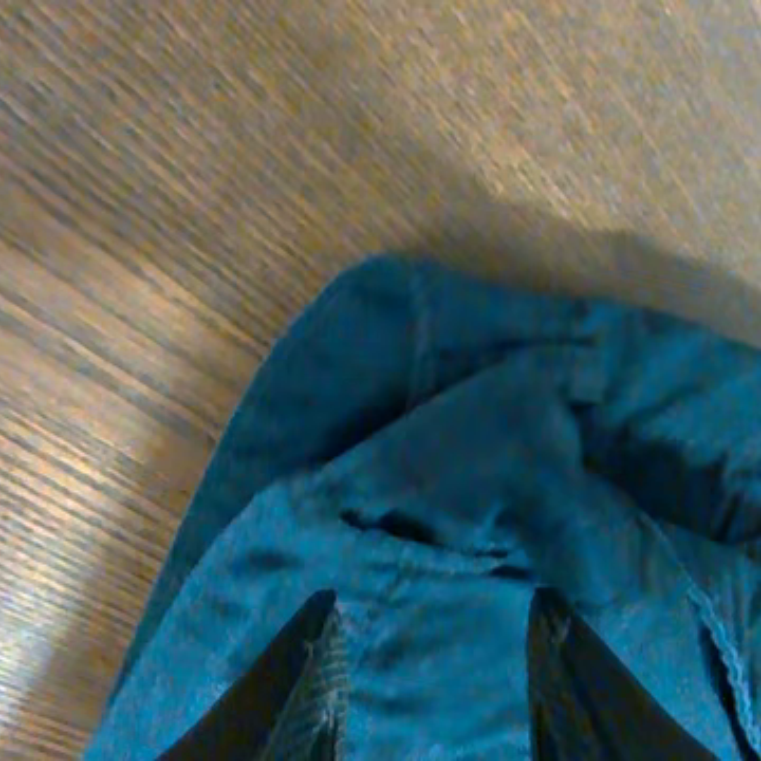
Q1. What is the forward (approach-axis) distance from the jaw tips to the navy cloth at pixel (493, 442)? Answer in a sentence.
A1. The remaining forward travel before the fingers are even with the navy cloth is 6.4cm.

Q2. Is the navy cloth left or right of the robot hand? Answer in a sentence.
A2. In the photo, the navy cloth is found to the right of the gripper.

